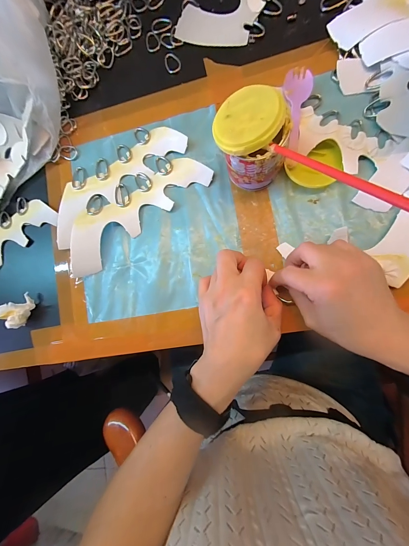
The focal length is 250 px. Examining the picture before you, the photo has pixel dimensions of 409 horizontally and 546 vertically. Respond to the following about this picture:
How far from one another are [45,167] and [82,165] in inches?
2.25

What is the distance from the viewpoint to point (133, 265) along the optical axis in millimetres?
318

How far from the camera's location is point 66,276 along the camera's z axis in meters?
0.34

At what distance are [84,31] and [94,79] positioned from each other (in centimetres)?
6.3

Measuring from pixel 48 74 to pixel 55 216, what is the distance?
17.5 centimetres

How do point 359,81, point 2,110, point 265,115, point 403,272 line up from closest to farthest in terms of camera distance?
point 265,115 < point 403,272 < point 359,81 < point 2,110

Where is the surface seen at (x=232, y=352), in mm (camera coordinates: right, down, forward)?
(25, 72, 222)

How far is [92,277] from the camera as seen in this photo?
32.6 centimetres

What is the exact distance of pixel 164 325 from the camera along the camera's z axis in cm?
30.5

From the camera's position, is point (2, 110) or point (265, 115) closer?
point (265, 115)

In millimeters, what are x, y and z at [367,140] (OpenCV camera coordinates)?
(177, -144, 268)

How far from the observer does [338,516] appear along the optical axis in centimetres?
20.7

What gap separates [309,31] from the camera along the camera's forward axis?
0.30 m

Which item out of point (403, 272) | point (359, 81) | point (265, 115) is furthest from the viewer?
point (359, 81)

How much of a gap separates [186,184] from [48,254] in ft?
0.72

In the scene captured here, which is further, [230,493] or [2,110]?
[2,110]

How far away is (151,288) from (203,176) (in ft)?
0.50

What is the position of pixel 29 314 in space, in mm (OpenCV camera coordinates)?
(-238, 57, 335)

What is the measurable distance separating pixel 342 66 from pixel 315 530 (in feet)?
1.49

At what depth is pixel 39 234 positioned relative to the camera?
0.35 m

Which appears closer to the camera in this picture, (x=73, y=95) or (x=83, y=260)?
(x=83, y=260)

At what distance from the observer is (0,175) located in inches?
13.63

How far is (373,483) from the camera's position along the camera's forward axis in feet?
0.79
